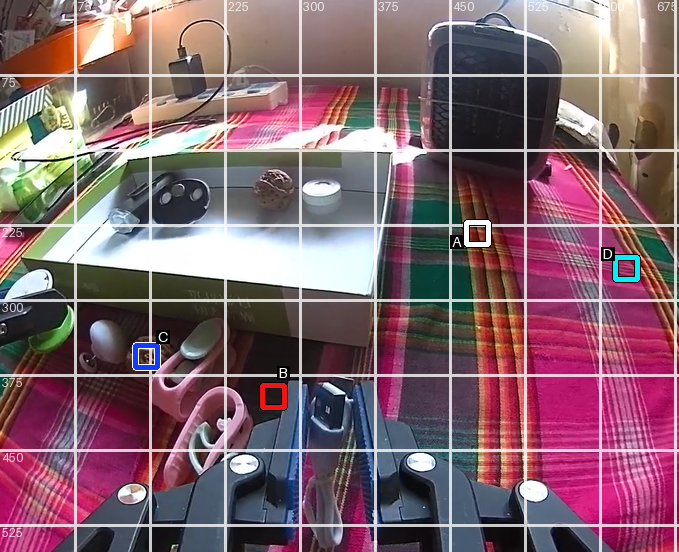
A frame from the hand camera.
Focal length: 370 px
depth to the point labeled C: 14.7cm
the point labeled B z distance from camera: 15.8cm
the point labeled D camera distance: 21.2cm
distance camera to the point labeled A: 24.0cm
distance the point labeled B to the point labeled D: 25.7cm
